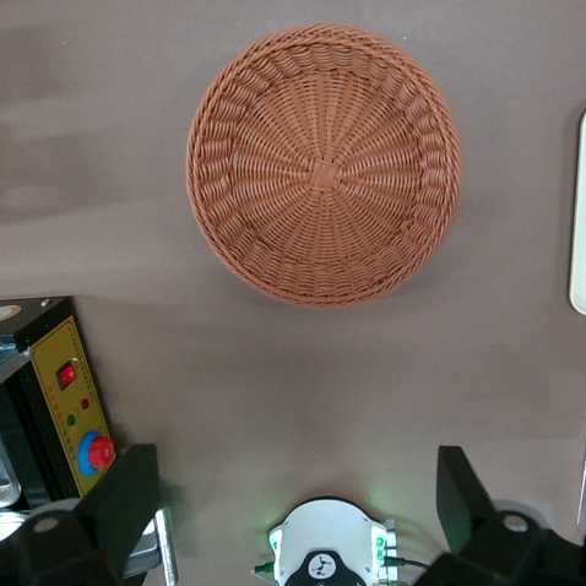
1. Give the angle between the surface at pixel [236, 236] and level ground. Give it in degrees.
56
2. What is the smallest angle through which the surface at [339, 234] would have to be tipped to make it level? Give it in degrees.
3
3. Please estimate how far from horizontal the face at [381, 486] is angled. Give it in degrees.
0
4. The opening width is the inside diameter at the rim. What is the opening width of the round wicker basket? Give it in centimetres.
27.3
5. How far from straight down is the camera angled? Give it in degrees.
22
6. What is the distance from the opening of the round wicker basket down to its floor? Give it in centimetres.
4.5
